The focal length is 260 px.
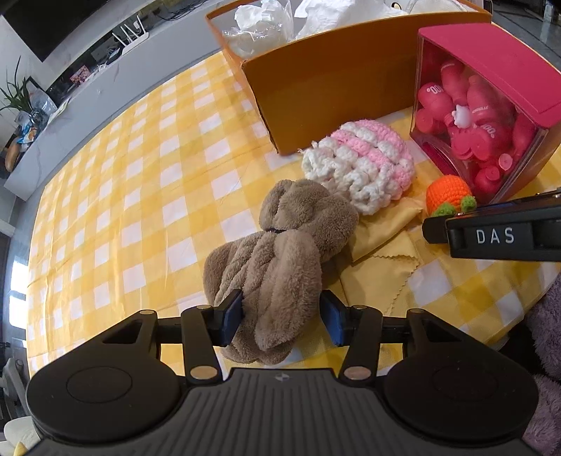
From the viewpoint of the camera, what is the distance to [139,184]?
298mm

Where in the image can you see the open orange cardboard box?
[325, 88]

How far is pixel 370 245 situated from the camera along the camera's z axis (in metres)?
0.184

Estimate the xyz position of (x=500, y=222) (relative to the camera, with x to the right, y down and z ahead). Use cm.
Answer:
(9.0, -0.5, 8.0)

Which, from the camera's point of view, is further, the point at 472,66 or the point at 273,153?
the point at 273,153

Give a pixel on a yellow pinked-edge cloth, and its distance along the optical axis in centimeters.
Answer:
[379,266], 18.5 centimeters

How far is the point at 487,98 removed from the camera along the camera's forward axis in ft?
0.381

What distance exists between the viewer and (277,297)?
126 mm

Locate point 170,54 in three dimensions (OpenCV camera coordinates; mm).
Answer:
(-642, -1047, 1157)

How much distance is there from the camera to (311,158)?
0.195 m

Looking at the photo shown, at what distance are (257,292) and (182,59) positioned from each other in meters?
1.622

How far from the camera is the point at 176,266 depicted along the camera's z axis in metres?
0.233

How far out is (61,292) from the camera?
277mm

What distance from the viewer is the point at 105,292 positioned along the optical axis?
0.817 feet

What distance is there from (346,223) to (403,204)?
65 millimetres

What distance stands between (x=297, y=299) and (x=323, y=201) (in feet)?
0.215

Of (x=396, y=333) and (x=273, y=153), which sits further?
(x=273, y=153)

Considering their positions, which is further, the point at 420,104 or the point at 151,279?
the point at 151,279

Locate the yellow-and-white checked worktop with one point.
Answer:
(122, 196)

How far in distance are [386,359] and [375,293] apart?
49 mm
